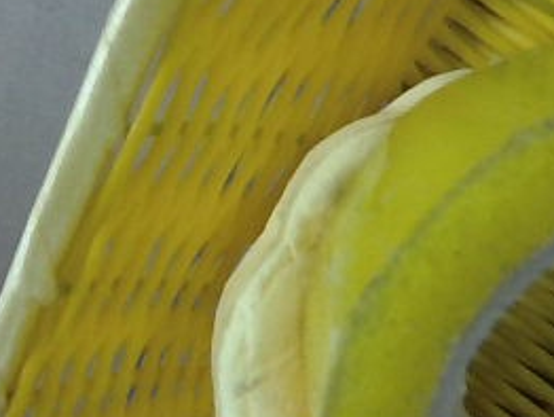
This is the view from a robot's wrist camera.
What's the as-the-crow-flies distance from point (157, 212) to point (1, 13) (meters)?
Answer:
0.10 m
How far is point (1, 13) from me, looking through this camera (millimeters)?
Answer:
255 mm
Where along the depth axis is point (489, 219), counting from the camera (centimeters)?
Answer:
13 cm
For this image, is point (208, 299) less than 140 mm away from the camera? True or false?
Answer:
false
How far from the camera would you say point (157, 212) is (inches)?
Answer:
7 in
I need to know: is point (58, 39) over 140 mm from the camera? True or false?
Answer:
true
